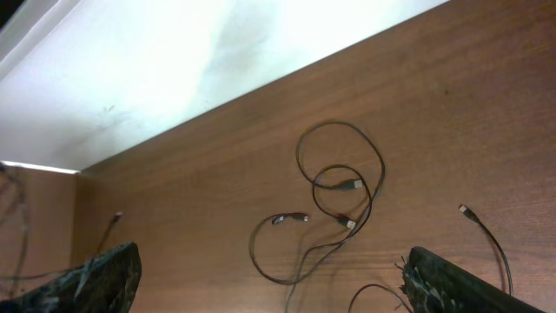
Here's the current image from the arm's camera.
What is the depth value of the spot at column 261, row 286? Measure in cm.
about 56.0cm
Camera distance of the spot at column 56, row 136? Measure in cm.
about 77.0cm
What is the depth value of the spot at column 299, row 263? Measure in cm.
about 52.9cm
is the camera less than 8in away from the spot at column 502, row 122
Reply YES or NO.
NO
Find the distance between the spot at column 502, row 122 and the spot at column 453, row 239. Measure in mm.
about 188mm
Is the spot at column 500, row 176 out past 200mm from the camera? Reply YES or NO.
YES
